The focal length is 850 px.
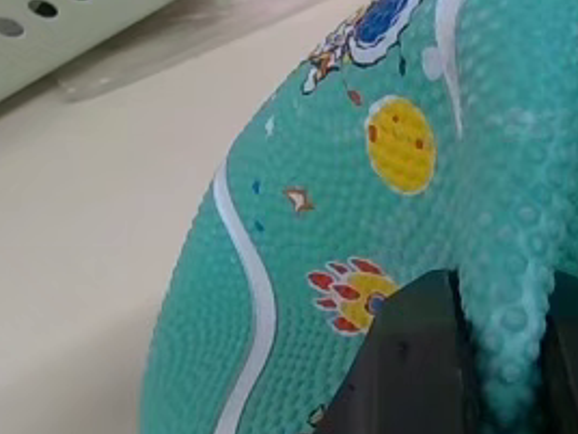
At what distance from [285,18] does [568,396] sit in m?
0.393

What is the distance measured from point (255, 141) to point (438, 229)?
4.4 cm

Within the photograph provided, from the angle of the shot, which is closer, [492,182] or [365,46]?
[492,182]

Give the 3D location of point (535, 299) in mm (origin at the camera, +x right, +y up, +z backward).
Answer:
(22, -7, -75)

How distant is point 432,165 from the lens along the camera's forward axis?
10.5cm

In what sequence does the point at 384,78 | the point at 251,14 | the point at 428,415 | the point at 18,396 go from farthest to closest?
the point at 251,14, the point at 18,396, the point at 384,78, the point at 428,415

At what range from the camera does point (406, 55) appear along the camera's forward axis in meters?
0.110

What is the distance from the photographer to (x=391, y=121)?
11.4 cm

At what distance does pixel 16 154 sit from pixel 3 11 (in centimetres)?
6.0

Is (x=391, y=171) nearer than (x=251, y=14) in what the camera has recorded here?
Yes

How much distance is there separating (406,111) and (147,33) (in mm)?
344

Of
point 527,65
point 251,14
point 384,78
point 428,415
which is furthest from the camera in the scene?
point 251,14

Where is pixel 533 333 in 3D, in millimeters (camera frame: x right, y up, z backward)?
(22, -10, -74)

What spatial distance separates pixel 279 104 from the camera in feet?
0.443

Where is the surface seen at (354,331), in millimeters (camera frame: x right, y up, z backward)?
(9, -16, -118)

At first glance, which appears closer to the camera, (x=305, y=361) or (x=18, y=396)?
(x=305, y=361)

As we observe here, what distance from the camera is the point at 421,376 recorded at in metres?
0.069

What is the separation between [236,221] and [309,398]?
34 mm

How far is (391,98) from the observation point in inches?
4.48

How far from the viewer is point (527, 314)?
0.243 ft

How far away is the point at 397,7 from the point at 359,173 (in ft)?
0.078

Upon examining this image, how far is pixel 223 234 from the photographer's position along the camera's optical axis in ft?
0.461

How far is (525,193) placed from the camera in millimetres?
78
